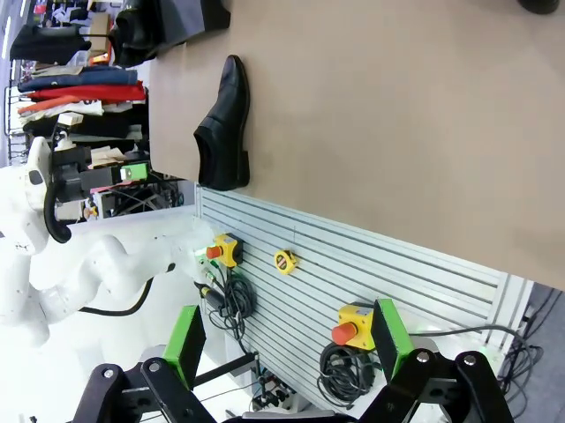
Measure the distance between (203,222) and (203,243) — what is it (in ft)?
0.367

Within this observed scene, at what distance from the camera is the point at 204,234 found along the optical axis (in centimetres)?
104.3

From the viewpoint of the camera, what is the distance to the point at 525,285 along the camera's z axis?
390mm

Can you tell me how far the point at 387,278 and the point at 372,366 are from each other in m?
0.212

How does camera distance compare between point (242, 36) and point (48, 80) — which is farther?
point (48, 80)

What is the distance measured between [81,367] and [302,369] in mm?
1730

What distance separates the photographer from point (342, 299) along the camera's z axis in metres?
0.690

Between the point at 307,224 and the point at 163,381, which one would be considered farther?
the point at 307,224

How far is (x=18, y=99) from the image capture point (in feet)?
4.406

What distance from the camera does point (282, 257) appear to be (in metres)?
0.799

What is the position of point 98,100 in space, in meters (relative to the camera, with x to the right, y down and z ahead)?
(-1.058, -0.675, 1.541)

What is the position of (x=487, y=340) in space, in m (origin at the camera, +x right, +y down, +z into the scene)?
(0.353, 0.211, 0.441)

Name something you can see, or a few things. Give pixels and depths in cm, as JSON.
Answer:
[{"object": "slatted panel", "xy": [353, 265], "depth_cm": 65.5}, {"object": "stand", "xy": [190, 16], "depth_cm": 59.2}]

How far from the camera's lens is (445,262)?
1.634 feet

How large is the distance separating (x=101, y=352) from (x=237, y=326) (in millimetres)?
1443

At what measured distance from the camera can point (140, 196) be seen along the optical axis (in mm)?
3628

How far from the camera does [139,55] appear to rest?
31.78 inches

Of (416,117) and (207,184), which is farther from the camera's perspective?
(207,184)
